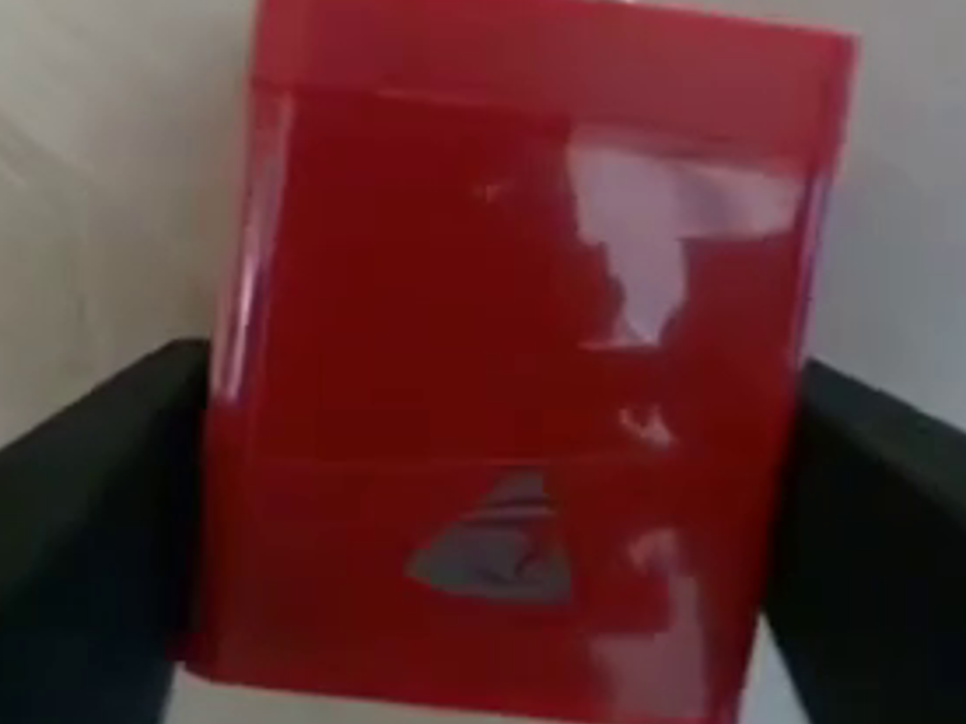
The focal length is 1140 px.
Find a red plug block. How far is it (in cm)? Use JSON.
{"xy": [540, 166], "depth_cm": 8.5}
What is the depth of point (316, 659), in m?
0.09
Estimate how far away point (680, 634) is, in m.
0.09
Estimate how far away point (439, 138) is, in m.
0.08
